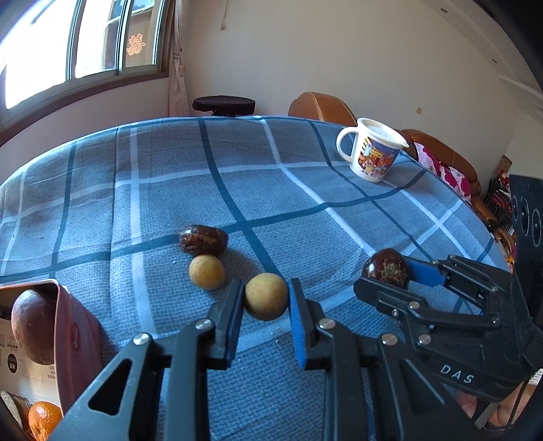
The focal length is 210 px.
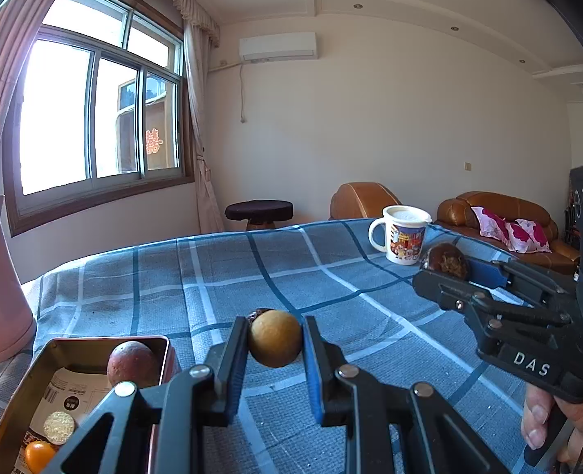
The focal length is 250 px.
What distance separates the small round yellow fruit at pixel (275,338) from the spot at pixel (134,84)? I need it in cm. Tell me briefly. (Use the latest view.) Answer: Approximately 208.9 cm.
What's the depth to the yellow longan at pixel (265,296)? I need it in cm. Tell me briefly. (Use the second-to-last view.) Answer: It's about 10.4 cm away.
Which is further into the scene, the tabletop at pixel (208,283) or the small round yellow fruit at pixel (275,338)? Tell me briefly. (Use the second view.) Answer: The tabletop is more distant.
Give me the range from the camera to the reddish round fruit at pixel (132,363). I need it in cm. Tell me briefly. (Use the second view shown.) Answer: Somewhere near 14.7 cm.
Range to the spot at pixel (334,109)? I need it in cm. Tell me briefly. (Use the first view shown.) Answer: Roughly 108.4 cm from the viewpoint.
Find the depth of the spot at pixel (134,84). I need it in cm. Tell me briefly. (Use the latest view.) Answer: Somewhere near 134.6 cm.
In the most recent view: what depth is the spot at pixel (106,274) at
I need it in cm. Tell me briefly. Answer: Depth: 32.1 cm.
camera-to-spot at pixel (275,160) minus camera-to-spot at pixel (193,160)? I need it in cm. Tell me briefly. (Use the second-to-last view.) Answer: Close to 5.4 cm.
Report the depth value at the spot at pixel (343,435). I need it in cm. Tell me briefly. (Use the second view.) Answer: Roughly 13.8 cm.
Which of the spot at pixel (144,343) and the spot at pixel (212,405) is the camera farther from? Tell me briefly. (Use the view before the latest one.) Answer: The spot at pixel (212,405) is more distant.
